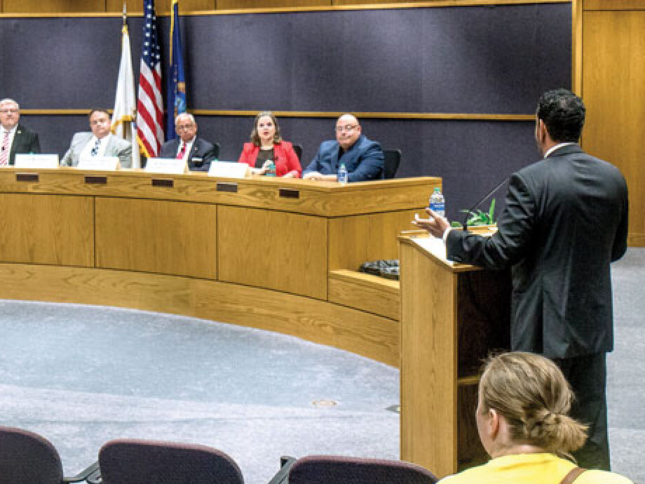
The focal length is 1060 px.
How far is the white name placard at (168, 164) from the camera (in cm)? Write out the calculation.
Opposite edges: (144, 166), (187, 168)
Actual size: about 30.9 cm
Apparent size = sqrt((187 - 144)^2 + (168 - 166)^2) = 43 px
Distance = focal length * actual size / apparent size = 1060 * 30.9 / 43 = 761.7 cm
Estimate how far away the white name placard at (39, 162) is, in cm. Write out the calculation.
Opposite edges: (14, 161), (59, 161)
Actual size: about 34.5 cm
Apparent size = 59 - 14 = 45 px
Distance = focal length * actual size / apparent size = 1060 * 34.5 / 45 = 812.7 cm
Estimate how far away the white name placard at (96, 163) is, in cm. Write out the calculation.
Opposite edges: (77, 164), (121, 164)
Actual size: about 32.9 cm
Apparent size = 121 - 77 = 44 px
Distance = focal length * actual size / apparent size = 1060 * 32.9 / 44 = 792.6 cm
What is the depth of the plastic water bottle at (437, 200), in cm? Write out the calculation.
Opposite edges: (440, 188), (435, 214)
Actual size: about 12.9 cm
Apparent size = sqrt((440 - 435)^2 + (214 - 188)^2) = 26 px
Distance = focal length * actual size / apparent size = 1060 * 12.9 / 26 = 525.9 cm
